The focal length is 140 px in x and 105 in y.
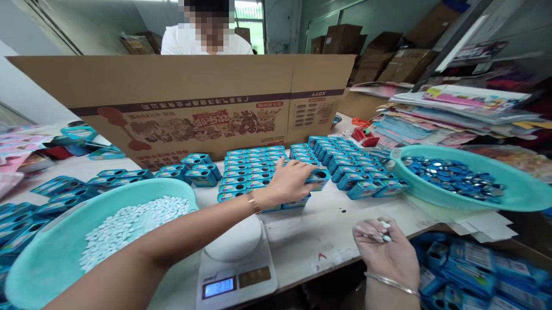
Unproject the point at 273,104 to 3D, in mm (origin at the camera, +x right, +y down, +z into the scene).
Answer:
(7, -266, 533)

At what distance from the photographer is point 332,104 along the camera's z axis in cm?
62.3

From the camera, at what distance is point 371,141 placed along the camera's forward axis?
0.680 meters

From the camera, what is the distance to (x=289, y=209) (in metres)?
0.448

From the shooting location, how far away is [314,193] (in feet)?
1.660

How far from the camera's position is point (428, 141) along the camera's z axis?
1.930 ft

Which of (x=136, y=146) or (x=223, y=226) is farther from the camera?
(x=136, y=146)

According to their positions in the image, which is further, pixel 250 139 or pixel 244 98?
pixel 250 139

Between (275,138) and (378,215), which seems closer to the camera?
(378,215)

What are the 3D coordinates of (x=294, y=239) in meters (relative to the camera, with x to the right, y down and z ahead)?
(0.062, 0.302, 0.367)

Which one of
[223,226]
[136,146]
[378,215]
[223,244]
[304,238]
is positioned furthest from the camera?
[136,146]

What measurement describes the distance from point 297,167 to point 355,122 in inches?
40.45

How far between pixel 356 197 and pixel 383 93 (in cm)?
94.2

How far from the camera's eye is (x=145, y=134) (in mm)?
496

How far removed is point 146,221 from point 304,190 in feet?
1.699

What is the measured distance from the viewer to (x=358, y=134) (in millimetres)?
737

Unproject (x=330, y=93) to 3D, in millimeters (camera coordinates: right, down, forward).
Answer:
(254, -355, 581)

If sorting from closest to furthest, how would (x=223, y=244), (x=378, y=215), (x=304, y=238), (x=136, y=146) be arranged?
(x=223, y=244) → (x=304, y=238) → (x=378, y=215) → (x=136, y=146)

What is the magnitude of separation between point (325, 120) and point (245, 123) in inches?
16.21

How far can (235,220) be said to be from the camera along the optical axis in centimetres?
22.5

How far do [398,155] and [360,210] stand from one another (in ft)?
0.982

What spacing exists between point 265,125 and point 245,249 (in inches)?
21.79

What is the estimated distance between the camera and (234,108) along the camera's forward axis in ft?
1.650
